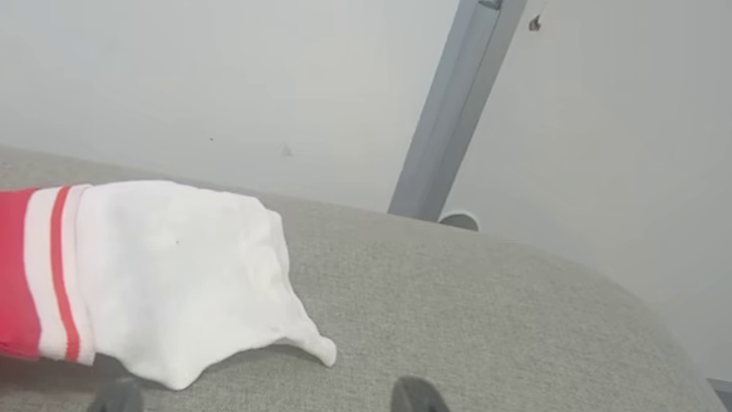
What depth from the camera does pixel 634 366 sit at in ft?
1.056

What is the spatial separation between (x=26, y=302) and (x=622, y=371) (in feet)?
0.884

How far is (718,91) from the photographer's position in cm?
64.0

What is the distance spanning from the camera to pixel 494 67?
0.583 meters

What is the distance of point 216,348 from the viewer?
0.746ft

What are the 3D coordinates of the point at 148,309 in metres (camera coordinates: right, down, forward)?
(-0.078, 0.037, 0.212)

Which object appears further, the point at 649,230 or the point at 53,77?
the point at 649,230

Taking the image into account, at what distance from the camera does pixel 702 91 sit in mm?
638

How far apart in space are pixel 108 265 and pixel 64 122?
0.354m

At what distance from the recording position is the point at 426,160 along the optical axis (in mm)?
607

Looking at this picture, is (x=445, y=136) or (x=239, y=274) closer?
(x=239, y=274)

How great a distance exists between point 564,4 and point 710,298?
40.2 centimetres

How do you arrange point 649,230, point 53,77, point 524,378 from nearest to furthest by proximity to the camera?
1. point 524,378
2. point 53,77
3. point 649,230

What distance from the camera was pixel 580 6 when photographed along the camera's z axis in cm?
58.2

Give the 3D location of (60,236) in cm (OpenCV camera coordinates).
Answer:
(-10.7, 1.0, 20.4)

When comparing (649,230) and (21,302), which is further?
(649,230)

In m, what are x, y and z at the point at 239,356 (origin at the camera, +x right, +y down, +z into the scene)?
(-0.051, 0.061, 0.242)

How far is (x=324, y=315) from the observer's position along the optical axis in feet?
0.919

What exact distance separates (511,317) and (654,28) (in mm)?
384

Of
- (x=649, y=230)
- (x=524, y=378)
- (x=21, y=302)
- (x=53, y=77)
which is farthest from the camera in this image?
(x=649, y=230)

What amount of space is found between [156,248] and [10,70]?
1.161ft

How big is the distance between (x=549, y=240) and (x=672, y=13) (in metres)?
0.233

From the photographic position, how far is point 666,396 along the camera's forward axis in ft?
1.016
